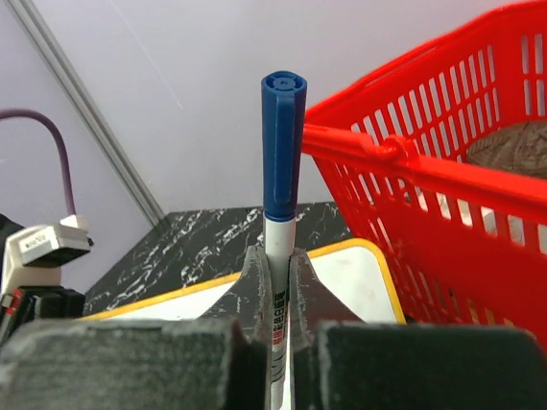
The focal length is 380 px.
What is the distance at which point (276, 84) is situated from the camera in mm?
99

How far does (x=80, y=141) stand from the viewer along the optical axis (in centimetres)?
79.5

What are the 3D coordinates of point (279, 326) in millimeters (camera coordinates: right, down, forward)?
(2, 45, 138)

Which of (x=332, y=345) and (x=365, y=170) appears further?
(x=365, y=170)

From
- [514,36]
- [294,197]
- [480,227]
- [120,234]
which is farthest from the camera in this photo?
[120,234]

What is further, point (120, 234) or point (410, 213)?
point (120, 234)

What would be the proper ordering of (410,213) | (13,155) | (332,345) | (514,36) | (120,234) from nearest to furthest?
(332,345), (410,213), (514,36), (13,155), (120,234)

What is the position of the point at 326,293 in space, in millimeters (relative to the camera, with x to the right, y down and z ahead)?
(14, 23, 97)

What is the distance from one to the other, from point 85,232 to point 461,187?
32.4cm

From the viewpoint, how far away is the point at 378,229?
32.8cm

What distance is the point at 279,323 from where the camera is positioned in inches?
5.40

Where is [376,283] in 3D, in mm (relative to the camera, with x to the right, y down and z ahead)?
(74, 57, 266)

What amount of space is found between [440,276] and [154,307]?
23.4 cm

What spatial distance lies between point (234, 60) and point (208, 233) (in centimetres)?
33.4

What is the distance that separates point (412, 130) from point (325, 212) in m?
0.274

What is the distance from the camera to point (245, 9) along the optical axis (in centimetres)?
54.8

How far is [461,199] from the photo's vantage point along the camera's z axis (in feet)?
0.660

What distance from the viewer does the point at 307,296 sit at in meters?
0.095

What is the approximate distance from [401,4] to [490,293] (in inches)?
14.83

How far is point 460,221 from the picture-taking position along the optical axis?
0.735 ft

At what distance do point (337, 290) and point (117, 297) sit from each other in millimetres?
535

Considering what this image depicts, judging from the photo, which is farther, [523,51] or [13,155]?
[13,155]

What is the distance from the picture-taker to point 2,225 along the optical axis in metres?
0.377
